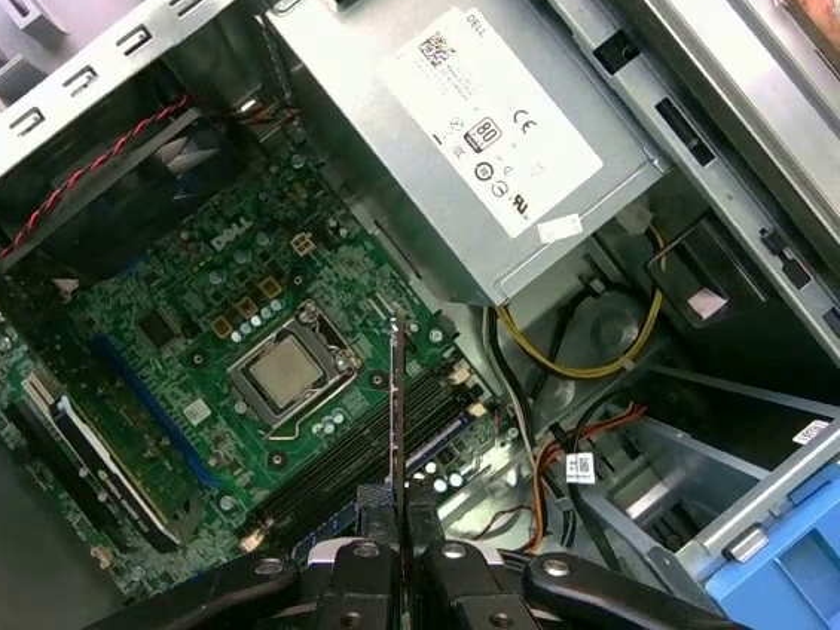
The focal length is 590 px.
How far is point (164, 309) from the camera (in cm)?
34.7
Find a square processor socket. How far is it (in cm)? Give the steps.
Position in the image: (302, 363)
Edge pixels: (251, 407), (339, 333)
Span in pixels = √((339 − 251)² + (407 − 333)²) = 115 px
Actual span ≈ 6.6 cm
Depth = focal length × actual span ÷ span in pixels = 590 × 6.6 ÷ 115 = 33.9 cm
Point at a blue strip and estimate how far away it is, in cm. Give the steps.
Position in the image: (104, 346)
Edge pixels: (95, 336), (215, 488)
Span in pixels = √((215 − 95)² + (488 − 336)²) = 194 px
Actual span ≈ 11.2 cm
Depth = focal length × actual span ÷ span in pixels = 590 × 11.2 ÷ 194 = 34.1 cm
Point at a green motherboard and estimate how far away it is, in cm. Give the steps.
Position in the image: (223, 363)
Edge pixels: (36, 478), (358, 224)
Span in pixels = √((358 − 36)² + (478 − 224)²) = 410 px
Actual span ≈ 24.1 cm
Depth = focal length × actual span ÷ span in pixels = 590 × 24.1 ÷ 410 = 34.7 cm
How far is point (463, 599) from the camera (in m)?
0.09
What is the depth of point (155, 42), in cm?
19.4
